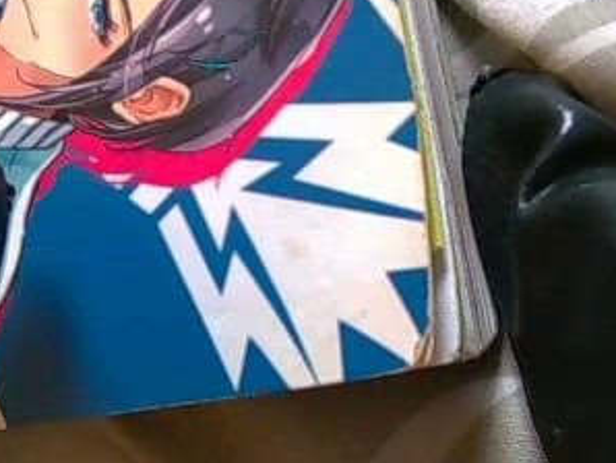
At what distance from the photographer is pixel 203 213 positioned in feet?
0.330

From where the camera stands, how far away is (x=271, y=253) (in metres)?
0.096

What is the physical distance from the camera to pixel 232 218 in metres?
0.099

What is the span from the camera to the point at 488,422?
0.096m

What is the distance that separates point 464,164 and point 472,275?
1.2cm

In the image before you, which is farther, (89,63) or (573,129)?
(89,63)

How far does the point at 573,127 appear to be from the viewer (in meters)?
0.081

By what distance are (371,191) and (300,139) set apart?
1.1 centimetres

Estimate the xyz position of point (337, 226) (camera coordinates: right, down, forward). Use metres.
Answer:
(0.003, -0.001, 0.095)

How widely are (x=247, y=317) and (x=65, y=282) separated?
2.6cm

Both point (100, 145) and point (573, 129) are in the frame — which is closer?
point (573, 129)

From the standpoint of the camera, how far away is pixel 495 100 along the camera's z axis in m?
0.086

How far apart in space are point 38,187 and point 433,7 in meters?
0.057

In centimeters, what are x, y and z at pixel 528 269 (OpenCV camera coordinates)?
(2.1, 0.4, 8.2)

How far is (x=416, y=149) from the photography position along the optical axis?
3.72 inches

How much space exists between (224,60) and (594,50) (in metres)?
0.044

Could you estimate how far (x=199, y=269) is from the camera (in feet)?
0.323

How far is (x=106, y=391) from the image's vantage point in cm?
9.8

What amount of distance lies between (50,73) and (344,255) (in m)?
0.052

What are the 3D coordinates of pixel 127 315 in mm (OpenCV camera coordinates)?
(-23, 10, 100)
